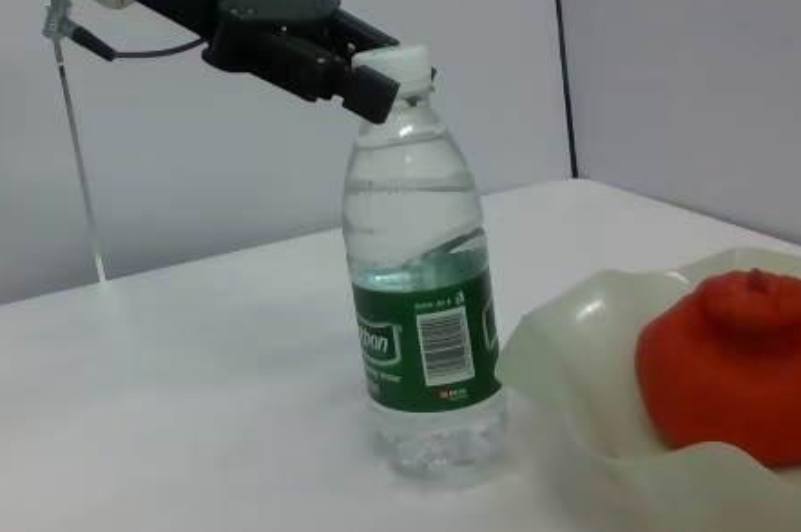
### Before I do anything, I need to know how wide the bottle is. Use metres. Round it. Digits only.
0.06

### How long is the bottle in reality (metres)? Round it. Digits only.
0.18

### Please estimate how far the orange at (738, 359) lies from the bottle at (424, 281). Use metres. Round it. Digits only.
0.13

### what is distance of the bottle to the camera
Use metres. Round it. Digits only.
0.45

